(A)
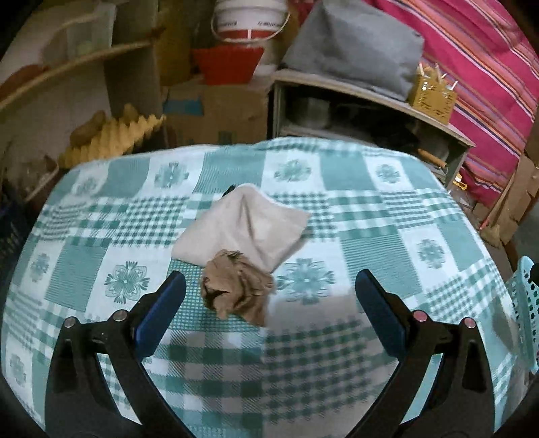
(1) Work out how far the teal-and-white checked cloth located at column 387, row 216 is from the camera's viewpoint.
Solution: The camera is 8.7 inches from the teal-and-white checked cloth located at column 387, row 216.
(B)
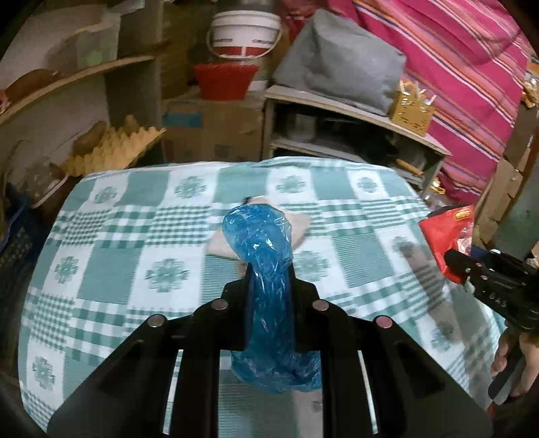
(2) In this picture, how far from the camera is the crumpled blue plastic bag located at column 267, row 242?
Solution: Depth: 4.9 inches.
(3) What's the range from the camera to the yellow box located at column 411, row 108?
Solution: About 21.8 inches.
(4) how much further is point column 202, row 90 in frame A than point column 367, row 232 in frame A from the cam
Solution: by 11.5 inches
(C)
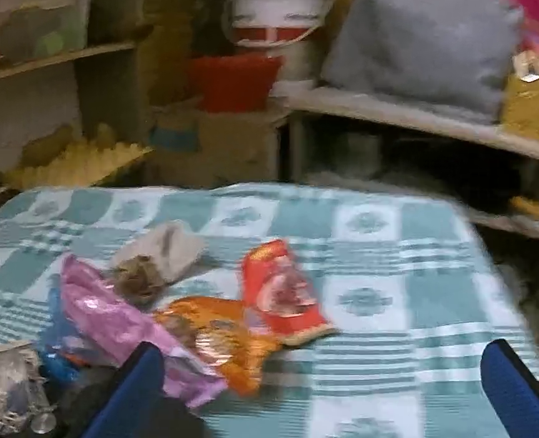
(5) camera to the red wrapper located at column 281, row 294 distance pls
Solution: 12.5 inches.
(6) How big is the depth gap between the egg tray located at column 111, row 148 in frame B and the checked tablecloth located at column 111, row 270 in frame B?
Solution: 11.2 inches farther.
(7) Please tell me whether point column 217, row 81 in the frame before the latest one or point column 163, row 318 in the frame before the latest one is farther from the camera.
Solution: It would be point column 217, row 81 in the frame before the latest one.
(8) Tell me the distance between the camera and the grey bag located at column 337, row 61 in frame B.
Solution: That's 22.3 inches.
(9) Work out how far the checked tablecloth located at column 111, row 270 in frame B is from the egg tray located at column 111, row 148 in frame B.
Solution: ~19.1 inches
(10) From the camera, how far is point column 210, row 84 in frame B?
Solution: It's roughly 21.9 inches from the lens.
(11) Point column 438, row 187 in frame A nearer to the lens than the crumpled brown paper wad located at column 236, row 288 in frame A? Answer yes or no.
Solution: No.
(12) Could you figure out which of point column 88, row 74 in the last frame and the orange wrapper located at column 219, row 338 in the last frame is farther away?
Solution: Looks like point column 88, row 74 in the last frame.
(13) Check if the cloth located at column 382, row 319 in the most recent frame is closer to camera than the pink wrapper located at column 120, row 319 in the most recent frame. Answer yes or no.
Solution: No.
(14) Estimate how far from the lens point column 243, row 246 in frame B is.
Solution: Roughly 5.0 inches from the viewpoint.
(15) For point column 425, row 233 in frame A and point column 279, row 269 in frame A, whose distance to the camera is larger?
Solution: Point column 425, row 233 in frame A.
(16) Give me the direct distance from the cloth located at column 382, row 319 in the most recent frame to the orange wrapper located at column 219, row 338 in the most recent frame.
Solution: Looks like 5.6 inches.
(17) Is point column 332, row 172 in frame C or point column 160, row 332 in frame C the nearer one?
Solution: Should be point column 160, row 332 in frame C.
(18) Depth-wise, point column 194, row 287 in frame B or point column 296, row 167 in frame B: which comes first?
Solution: Pretty sure it's point column 194, row 287 in frame B.
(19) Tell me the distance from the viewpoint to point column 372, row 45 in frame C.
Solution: Somewhere near 33.8 inches.
